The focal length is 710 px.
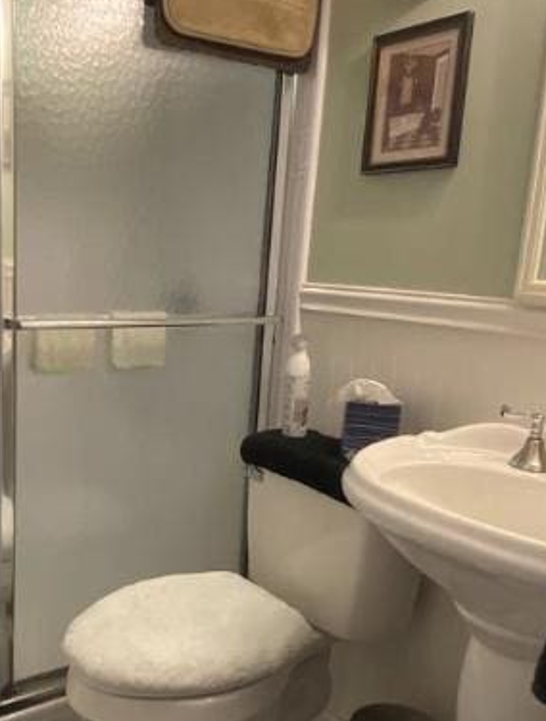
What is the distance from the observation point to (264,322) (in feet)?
6.22

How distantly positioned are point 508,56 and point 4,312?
1.12m

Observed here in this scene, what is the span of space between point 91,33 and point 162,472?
3.45 ft

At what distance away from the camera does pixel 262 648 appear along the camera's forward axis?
1.35 metres

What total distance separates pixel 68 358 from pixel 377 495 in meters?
0.82

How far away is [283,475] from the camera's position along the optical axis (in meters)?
1.58

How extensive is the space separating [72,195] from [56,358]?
0.36m

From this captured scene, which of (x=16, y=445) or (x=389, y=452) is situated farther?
(x=16, y=445)

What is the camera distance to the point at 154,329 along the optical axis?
1715 mm

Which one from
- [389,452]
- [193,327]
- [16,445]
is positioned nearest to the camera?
[389,452]

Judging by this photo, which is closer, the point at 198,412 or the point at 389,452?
the point at 389,452

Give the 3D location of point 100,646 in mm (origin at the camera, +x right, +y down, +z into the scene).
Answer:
(-321, 529, 1286)

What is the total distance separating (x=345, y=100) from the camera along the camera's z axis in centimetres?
172

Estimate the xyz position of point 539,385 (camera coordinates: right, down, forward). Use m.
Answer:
(0.49, 0.05, 1.38)

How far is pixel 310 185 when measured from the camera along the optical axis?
1799 mm

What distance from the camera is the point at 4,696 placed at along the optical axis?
1.60 metres

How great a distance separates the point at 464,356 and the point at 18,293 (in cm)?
94

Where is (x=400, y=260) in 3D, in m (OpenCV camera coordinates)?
(0.28, -0.22, 1.62)

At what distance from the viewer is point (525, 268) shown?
137 cm

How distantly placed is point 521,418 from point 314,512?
46 cm

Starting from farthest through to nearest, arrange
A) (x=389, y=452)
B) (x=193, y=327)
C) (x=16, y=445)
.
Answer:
(x=193, y=327), (x=16, y=445), (x=389, y=452)

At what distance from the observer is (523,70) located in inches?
54.4
